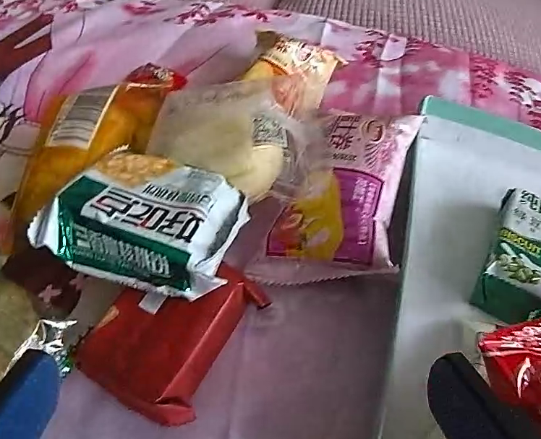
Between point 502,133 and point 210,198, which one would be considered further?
point 502,133

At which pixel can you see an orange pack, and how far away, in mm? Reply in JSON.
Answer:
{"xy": [81, 148], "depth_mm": 184}

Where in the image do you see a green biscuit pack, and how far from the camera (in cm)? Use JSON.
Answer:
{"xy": [529, 256], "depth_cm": 17.8}

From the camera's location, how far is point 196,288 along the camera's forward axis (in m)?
0.151

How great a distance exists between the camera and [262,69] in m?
0.243

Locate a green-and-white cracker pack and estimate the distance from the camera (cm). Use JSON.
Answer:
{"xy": [146, 227], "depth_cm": 14.6}

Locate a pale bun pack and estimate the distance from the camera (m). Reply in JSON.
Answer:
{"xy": [226, 141], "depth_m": 0.187}

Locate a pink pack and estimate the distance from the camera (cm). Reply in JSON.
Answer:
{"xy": [341, 206], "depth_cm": 18.0}

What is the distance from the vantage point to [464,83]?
306 millimetres

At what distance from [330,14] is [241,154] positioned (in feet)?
1.015

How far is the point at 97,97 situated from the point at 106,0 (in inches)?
10.10

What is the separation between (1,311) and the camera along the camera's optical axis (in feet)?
0.506

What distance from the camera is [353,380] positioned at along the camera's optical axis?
169 millimetres

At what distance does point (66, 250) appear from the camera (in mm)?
154

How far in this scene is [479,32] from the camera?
0.391m

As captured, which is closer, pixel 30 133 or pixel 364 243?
pixel 364 243

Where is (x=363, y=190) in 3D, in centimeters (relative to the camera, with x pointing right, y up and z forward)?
(3.9, 1.2, 18.3)

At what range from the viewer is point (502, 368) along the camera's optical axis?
4.15 inches

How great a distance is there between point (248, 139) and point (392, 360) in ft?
0.345

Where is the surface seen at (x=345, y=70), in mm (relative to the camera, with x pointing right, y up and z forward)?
(55, 108, 307)

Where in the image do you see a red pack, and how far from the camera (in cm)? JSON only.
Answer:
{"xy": [168, 350], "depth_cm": 15.1}

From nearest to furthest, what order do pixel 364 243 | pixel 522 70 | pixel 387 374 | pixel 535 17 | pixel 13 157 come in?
pixel 387 374 < pixel 364 243 < pixel 13 157 < pixel 522 70 < pixel 535 17

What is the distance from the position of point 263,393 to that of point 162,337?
0.150 feet
